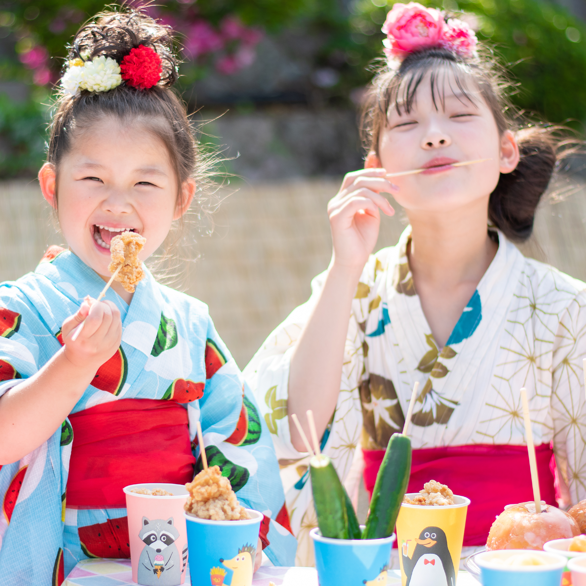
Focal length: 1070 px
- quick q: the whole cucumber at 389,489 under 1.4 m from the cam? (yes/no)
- Yes
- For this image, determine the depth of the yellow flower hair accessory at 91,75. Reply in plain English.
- That's 1.24 m.
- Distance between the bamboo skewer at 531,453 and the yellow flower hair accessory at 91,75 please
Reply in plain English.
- 0.65 m or so.
